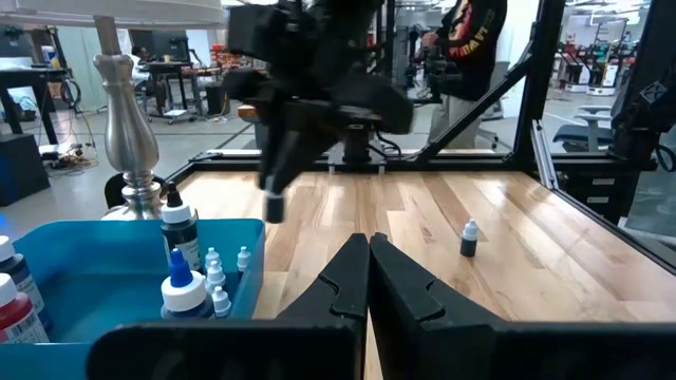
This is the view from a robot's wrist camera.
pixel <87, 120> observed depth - 462.5 centimetres
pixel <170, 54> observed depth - 477.2 centimetres
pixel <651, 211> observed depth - 243.1 centimetres
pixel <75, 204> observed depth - 281.5 centimetres
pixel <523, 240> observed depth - 48.7 centimetres
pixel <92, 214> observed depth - 262.3 centimetres
